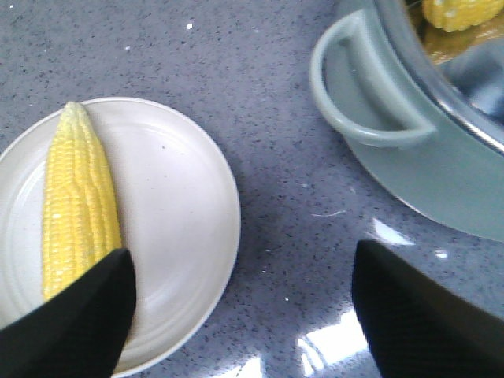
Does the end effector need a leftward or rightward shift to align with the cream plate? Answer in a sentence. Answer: With respect to the fingers, the cream plate is located on the left.
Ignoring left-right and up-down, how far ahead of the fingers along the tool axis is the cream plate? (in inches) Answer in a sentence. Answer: The fingertips would draw even with the cream plate after a forward move of 6.8 inches.
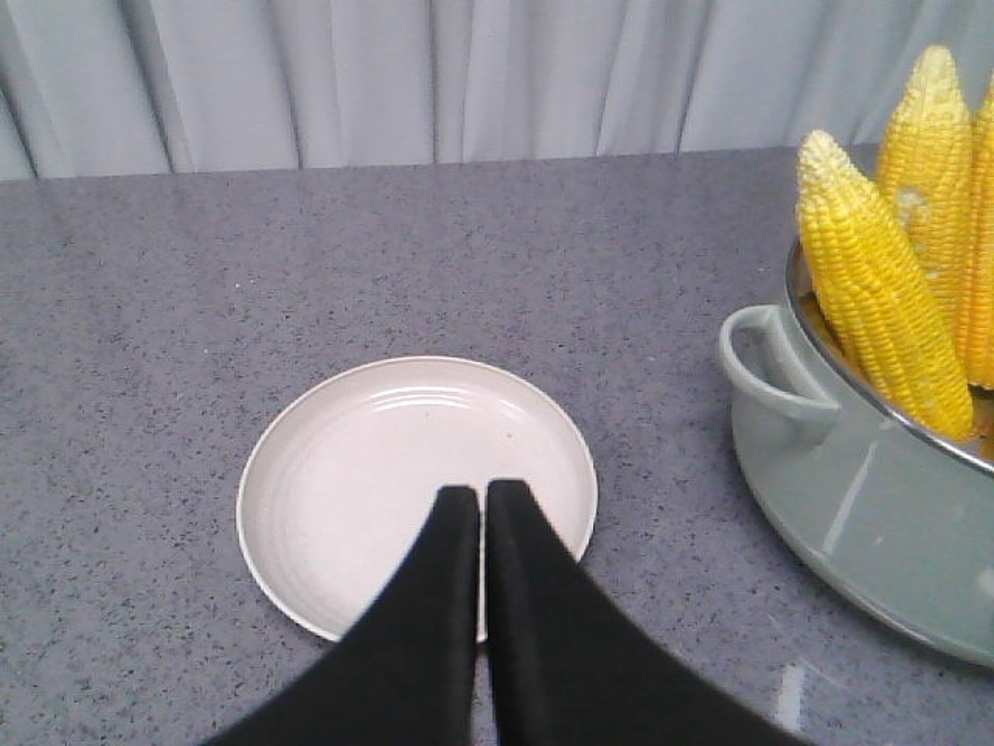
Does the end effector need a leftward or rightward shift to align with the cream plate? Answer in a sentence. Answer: With respect to the fingers, the cream plate is located on the left.
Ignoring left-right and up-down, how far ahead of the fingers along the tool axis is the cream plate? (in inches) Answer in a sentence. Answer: The fingertips would draw even with the cream plate after a forward move of 11.8 inches.
